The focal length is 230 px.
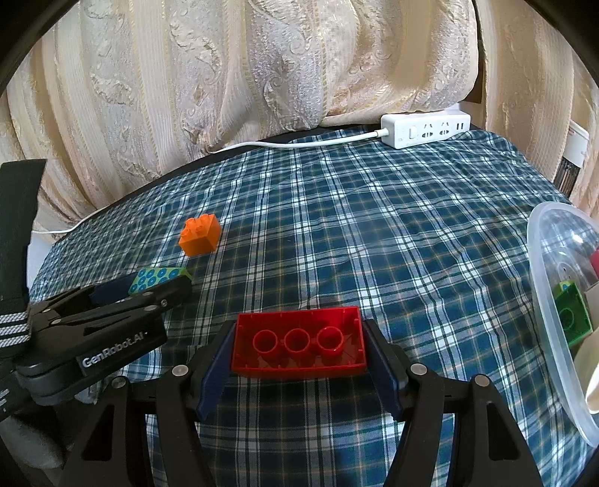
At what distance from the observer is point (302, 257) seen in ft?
0.562

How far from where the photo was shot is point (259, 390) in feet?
0.369

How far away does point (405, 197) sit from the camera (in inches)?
7.64

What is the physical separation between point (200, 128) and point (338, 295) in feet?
1.195

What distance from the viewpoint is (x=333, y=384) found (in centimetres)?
10.9

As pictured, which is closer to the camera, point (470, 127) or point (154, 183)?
point (470, 127)

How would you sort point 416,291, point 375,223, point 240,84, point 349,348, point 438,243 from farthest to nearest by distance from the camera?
1. point 240,84
2. point 375,223
3. point 438,243
4. point 416,291
5. point 349,348

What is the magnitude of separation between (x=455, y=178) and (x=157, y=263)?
1.094ft

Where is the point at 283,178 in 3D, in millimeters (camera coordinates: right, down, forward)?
(-20, -98, 255)

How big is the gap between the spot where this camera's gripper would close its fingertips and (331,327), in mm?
32

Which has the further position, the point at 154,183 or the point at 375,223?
the point at 154,183

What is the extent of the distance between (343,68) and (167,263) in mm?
347

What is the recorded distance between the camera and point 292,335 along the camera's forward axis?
102 millimetres

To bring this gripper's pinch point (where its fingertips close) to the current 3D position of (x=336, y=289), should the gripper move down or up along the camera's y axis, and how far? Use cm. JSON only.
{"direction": "up", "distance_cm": 2.0}

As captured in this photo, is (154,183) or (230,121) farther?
(154,183)

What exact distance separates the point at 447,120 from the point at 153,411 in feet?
1.414

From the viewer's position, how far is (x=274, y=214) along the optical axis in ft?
0.695

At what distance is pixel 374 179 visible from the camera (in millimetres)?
223

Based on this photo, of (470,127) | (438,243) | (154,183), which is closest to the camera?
(438,243)

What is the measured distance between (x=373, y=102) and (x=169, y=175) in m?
0.380

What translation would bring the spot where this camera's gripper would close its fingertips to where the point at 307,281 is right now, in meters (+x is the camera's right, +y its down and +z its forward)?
(0.003, -0.024, 0.026)

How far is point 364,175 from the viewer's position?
0.750 ft

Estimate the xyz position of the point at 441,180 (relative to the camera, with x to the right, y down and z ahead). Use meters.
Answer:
(0.150, -0.089, 0.202)

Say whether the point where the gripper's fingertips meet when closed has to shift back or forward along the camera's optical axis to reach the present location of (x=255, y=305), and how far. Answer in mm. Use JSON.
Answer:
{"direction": "forward", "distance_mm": 21}

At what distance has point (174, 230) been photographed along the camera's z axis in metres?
0.236

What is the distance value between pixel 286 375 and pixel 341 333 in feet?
0.106

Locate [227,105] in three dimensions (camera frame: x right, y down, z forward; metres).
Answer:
(-0.114, -0.242, 0.282)
